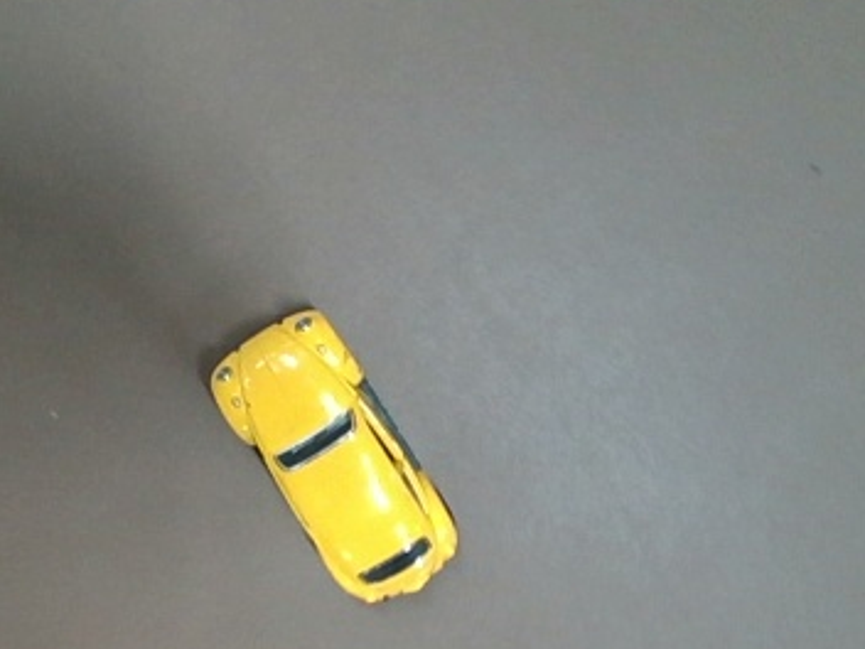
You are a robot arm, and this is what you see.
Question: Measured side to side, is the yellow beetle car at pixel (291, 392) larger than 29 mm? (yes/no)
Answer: yes

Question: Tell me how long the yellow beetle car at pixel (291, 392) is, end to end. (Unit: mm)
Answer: 98

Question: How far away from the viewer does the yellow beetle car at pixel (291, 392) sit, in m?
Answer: 0.292

